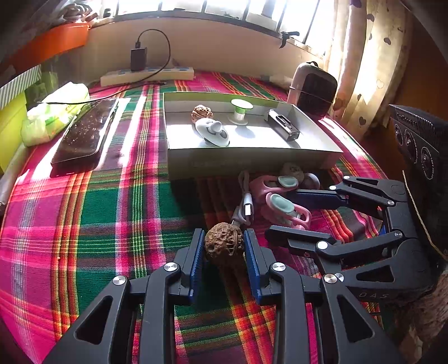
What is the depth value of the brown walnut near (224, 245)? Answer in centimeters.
10.5 centimeters.

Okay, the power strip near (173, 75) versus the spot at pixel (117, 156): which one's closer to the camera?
The spot at pixel (117, 156).

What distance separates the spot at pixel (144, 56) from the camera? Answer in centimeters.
31.3 centimeters.

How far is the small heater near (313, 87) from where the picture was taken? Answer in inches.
11.8 inches.

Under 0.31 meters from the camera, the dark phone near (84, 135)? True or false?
True.

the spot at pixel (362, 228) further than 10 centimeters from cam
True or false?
True.

